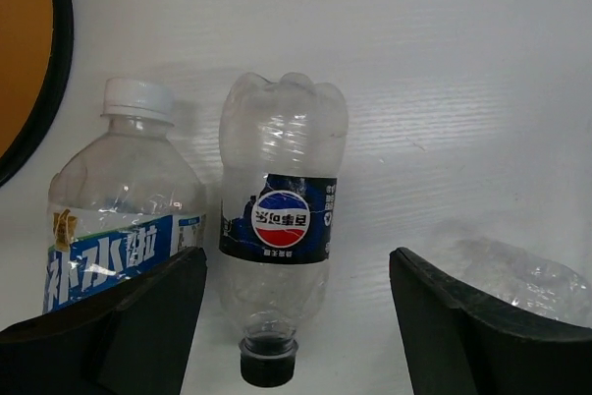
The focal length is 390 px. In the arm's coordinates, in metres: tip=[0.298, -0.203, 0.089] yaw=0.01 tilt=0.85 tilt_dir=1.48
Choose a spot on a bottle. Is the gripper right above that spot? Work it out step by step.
Bottle: pixel (128, 200)
Going straight down, the gripper lands at: (294, 247)
Offset right in the image ≈ -0.069 m
Offset up in the image ≈ 0.022 m
Image right, in the arm's axes = (cos(yaw), sin(yaw)) = (cos(0.01), sin(0.01)) = (1.000, 0.010)
Image up, in the arm's axes = (-sin(yaw), cos(yaw)) = (-0.010, 1.000)
Move = offset right * image right + offset up * image up = -0.069 * (1.000, 0.010) + 0.022 * (-0.010, 1.000) = (-0.069, 0.021) m
Target = tip + move = (0.298, -0.203) + (-0.069, 0.021) = (0.229, -0.182) m
Distance to move = sqrt((-0.069)^2 + 0.021^2) = 0.072 m
Lined up (within 0.02 m)? 0.072 >= 0.02, so no
